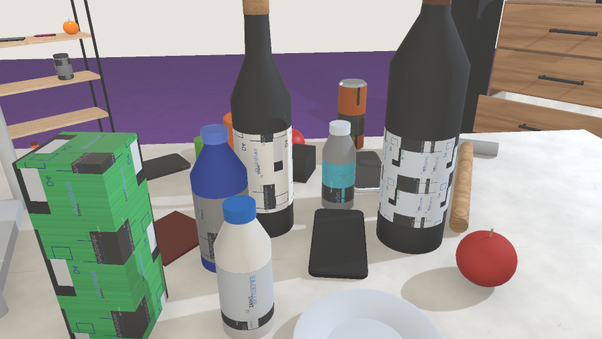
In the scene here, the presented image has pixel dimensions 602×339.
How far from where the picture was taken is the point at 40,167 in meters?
0.334

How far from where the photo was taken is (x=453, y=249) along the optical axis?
1.812ft

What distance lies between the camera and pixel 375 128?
105.63 inches

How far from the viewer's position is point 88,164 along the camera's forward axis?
13.00 inches

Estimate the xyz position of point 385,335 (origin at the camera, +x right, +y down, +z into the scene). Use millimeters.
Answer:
(83, 164, 420)

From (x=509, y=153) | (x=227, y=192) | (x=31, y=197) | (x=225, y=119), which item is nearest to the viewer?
(x=31, y=197)

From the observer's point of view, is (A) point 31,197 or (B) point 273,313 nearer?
(A) point 31,197

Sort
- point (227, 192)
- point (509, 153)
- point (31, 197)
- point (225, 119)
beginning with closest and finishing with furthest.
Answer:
point (31, 197), point (227, 192), point (225, 119), point (509, 153)

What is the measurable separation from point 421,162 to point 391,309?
0.543 feet

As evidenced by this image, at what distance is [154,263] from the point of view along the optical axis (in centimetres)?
43.7

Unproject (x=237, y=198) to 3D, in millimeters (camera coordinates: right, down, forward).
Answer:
(-58, 26, 391)

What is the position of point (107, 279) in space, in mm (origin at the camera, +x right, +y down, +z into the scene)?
(-172, 98, 380)

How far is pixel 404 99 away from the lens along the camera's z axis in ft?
1.539

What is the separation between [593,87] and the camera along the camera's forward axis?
4.753 feet

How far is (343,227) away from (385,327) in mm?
178

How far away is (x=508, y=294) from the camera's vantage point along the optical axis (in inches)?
18.77

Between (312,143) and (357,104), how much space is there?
136mm

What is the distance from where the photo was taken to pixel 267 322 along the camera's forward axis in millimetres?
424

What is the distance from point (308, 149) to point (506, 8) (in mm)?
1240

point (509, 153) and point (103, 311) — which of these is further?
point (509, 153)

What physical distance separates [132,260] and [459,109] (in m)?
0.371

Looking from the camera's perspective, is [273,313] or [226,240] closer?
[226,240]

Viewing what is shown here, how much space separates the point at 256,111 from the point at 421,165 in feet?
0.661
